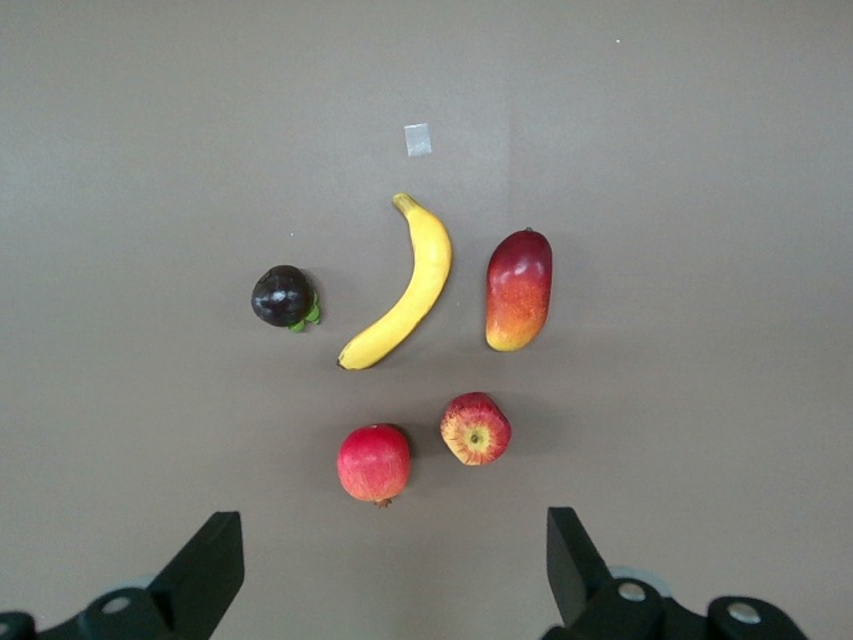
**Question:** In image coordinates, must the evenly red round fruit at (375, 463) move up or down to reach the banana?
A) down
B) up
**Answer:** B

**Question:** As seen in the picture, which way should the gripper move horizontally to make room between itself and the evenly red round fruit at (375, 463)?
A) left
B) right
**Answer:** B

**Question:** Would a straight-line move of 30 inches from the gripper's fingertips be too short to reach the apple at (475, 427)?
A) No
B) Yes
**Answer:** A

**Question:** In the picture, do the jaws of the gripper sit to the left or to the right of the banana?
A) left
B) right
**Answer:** B

